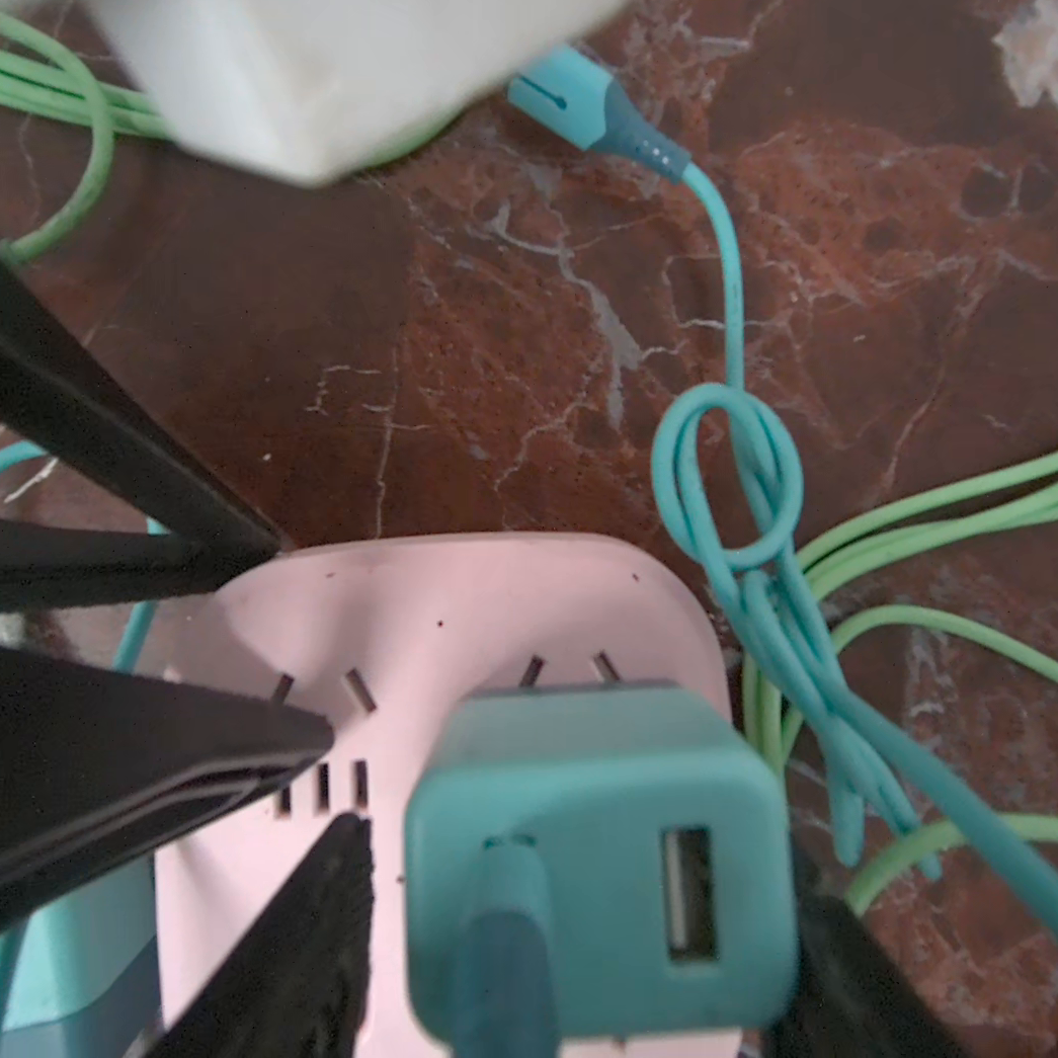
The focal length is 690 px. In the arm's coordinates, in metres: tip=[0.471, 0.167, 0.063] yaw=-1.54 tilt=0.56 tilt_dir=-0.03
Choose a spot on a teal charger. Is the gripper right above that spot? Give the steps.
Teal charger: pixel (606, 786)
Where the gripper would land: (528, 732)
Error right in the image ≈ 0.006 m
Error up in the image ≈ 0.017 m (measured in the arm's xy plane; from this camera angle, the point appears below the landing spot)
Image right, in the arm's axes = (cos(yaw), sin(yaw)) = (cos(-1.54), sin(-1.54)) = (0.031, -1.000)
Image up, in the arm's axes = (-sin(yaw), cos(yaw)) = (1.000, 0.031)
Move = error right · image right + error up · image up = 0.006 · (0.031, -1.000) + 0.017 · (1.000, 0.031) = (0.017, -0.005) m
Goal = tip + move = (0.471, 0.167) + (0.017, -0.005) = (0.488, 0.162) m
Length of the move = √(0.017² + (-0.005)²) = 0.018 m
Lined up (within 0.02 m)? 0.018 < 0.02, so yes
